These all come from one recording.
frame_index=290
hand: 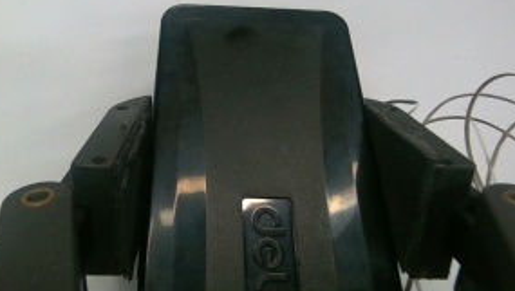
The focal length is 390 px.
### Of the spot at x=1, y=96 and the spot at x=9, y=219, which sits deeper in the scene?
The spot at x=1, y=96.

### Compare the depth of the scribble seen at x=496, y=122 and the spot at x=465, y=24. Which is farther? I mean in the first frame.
The spot at x=465, y=24.

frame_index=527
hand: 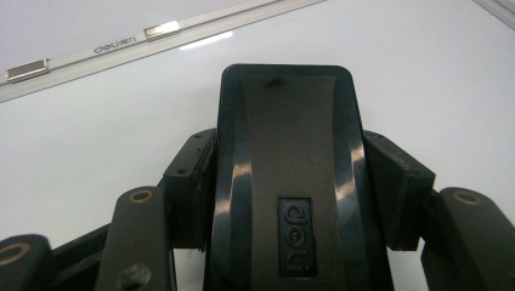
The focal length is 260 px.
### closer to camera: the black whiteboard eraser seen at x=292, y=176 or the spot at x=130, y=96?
The black whiteboard eraser seen at x=292, y=176.

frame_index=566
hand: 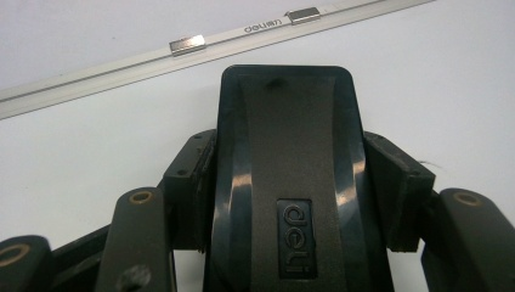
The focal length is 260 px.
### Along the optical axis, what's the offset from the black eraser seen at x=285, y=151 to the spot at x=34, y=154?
3.2 cm.

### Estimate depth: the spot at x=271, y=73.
10.1 cm.

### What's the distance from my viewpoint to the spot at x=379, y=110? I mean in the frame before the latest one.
13.8 cm.

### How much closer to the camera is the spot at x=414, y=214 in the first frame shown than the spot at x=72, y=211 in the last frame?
3.0 cm.

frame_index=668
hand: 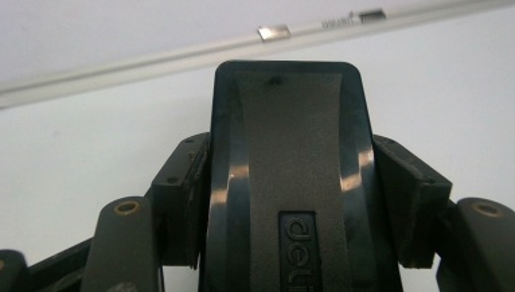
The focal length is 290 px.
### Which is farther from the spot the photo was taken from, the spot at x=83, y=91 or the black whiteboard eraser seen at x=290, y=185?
The spot at x=83, y=91.

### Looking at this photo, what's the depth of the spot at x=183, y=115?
15.5 cm.

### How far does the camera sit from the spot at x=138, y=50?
19.0 cm.

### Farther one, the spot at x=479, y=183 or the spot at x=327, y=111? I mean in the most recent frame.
The spot at x=479, y=183.

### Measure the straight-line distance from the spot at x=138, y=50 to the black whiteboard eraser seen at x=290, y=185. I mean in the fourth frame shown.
15.7 cm.

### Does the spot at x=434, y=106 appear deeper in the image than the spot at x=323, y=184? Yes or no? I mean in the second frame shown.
Yes.

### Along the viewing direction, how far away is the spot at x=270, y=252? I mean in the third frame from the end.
7.1 cm.

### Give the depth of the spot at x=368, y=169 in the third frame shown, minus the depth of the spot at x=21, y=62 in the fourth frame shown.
-9.5 cm.

